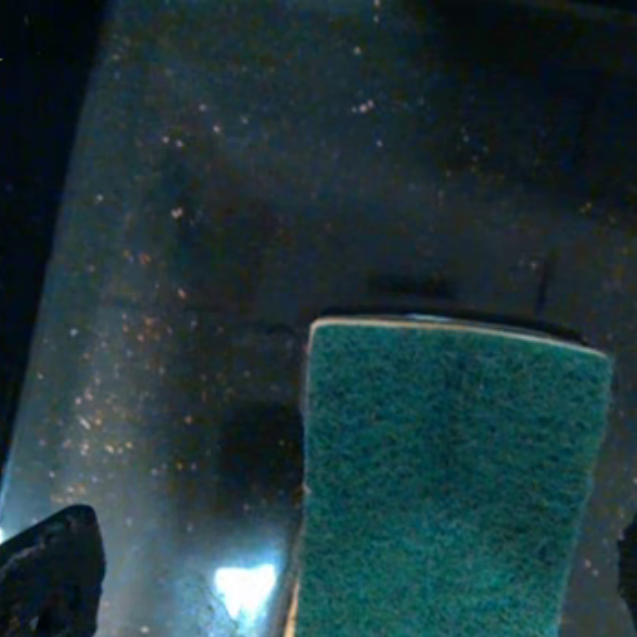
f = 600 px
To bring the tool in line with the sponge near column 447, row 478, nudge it right.
